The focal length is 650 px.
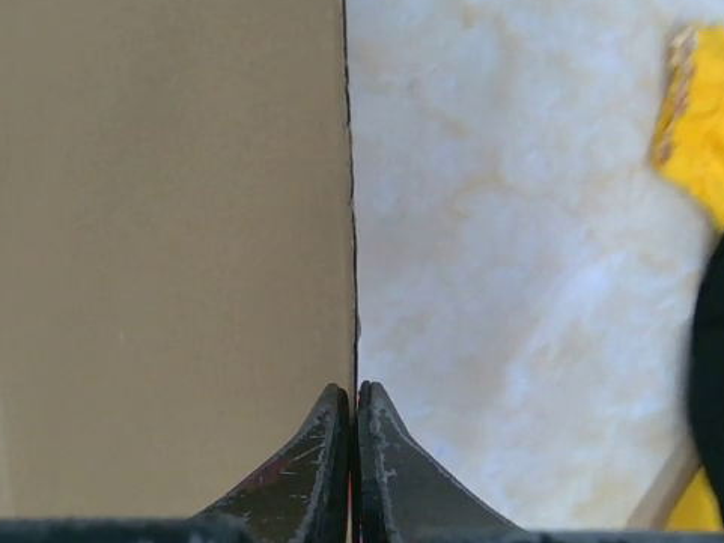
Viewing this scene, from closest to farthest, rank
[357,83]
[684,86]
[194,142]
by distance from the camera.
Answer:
1. [194,142]
2. [357,83]
3. [684,86]

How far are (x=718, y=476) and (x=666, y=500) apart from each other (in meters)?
0.042

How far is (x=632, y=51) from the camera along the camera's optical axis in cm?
36.1

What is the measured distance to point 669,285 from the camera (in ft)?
1.237

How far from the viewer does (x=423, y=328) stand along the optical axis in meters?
0.346

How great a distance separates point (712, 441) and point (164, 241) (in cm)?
31.8

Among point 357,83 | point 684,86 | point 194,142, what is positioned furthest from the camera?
point 684,86

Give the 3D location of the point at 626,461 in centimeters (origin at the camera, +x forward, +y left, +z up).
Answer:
(38.0, -15.8, -11.3)

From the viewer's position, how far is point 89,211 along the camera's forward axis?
28.0 centimetres

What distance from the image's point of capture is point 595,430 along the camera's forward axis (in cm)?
37.3

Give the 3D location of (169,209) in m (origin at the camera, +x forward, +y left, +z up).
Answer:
(0.276, 0.081, 0.026)

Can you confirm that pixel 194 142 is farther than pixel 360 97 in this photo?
No

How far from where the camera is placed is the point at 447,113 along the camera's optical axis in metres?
0.341

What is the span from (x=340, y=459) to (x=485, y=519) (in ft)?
0.100

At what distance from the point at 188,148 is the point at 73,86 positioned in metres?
0.055

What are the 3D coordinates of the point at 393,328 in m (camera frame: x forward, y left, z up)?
(0.342, -0.017, -0.030)

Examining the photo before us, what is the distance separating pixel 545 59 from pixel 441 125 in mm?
69

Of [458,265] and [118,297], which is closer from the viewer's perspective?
[118,297]

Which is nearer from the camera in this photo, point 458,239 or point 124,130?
point 124,130

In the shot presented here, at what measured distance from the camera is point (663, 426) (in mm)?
383

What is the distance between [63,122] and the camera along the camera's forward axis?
10.95 inches

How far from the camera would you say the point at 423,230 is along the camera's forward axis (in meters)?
0.342

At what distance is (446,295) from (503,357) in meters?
0.049
